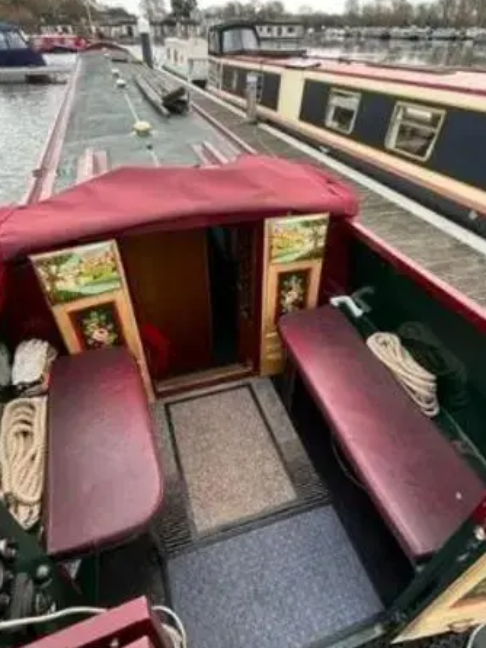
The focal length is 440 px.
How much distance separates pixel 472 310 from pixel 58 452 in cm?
264

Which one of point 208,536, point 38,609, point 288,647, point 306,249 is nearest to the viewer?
point 38,609

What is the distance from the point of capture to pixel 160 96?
10.4 meters

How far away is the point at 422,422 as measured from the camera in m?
2.82

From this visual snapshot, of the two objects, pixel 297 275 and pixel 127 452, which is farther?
pixel 297 275

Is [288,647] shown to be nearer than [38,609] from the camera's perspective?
No

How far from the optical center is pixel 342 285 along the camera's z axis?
13.6 ft

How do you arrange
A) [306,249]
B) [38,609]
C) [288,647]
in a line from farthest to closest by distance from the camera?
[306,249], [288,647], [38,609]

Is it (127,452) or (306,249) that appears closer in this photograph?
(127,452)

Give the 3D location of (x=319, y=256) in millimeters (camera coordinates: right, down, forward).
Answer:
(642, -561, 3665)

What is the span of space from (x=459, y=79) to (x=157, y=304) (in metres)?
6.82

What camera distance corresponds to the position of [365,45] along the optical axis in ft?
216

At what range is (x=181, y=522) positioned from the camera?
9.99ft

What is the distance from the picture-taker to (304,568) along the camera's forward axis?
2765 millimetres

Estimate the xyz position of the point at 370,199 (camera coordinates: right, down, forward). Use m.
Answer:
(2.22, -2.15, 7.62)

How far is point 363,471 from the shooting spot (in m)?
2.49

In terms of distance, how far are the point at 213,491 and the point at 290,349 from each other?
1243 mm

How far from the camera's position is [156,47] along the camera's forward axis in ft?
186

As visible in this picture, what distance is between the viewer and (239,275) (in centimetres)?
439

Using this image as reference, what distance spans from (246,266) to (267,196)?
973 mm

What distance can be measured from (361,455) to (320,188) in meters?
2.08

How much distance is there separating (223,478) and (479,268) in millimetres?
4326

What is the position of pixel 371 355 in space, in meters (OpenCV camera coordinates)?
(1.00, 0.25, 3.38)
